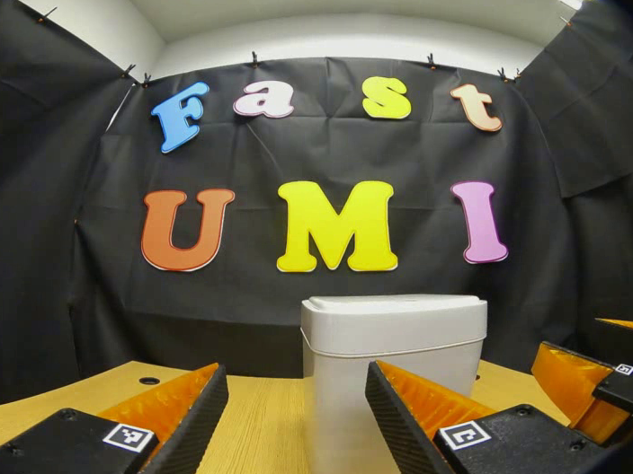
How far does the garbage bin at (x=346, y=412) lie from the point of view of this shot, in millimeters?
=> about 224 mm
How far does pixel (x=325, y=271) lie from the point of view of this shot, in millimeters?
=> about 792 mm
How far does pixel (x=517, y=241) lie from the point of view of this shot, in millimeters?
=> about 783 mm
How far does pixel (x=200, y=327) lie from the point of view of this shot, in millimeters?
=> about 711 mm
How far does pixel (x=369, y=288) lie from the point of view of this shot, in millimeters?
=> about 786 mm
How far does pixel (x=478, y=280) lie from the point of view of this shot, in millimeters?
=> about 768 mm
